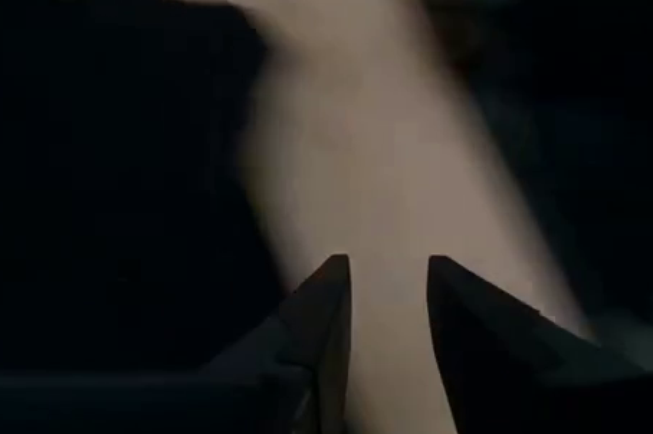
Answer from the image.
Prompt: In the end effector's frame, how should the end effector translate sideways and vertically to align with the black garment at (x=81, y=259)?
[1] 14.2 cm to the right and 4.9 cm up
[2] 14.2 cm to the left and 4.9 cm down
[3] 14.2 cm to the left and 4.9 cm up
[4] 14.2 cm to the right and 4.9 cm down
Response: 2

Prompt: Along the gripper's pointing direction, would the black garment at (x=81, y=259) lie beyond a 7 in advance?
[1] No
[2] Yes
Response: 1

